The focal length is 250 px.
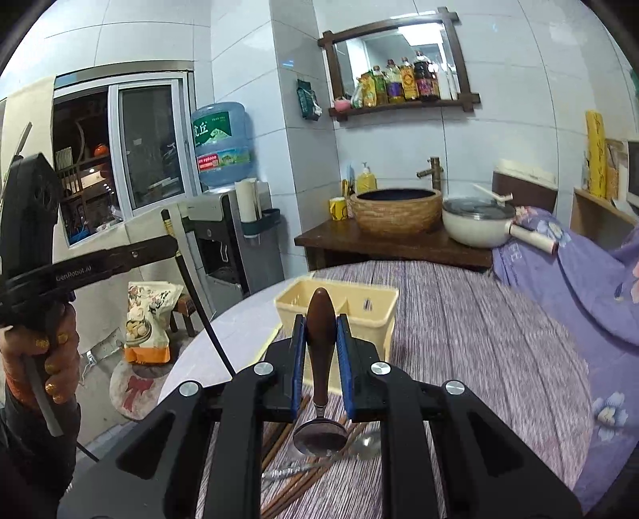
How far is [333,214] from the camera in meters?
1.247

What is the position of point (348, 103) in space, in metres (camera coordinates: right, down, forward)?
(0.147, -0.771, 1.048)

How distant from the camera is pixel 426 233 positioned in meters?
0.884

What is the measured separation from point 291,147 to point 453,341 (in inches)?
37.59

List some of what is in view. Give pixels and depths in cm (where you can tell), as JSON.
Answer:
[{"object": "worktop", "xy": [479, 339], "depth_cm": 35.4}, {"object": "cream plastic utensil caddy", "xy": [371, 315]}, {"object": "metal spoon", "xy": [368, 443], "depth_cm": 23.8}]

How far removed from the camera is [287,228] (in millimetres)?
1164

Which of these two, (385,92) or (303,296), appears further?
(385,92)

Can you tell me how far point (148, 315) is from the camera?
0.551 meters

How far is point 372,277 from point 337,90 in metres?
1.065

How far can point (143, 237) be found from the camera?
937mm

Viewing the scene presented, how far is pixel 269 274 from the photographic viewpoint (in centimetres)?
121.5

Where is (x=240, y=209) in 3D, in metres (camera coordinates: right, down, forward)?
(-0.326, -0.199, 0.965)

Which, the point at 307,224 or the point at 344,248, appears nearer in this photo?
the point at 344,248

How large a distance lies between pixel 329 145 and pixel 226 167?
563mm

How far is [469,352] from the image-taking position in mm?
337

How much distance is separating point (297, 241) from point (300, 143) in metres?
0.452

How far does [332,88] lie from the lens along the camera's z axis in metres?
1.116

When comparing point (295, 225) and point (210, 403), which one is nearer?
point (210, 403)
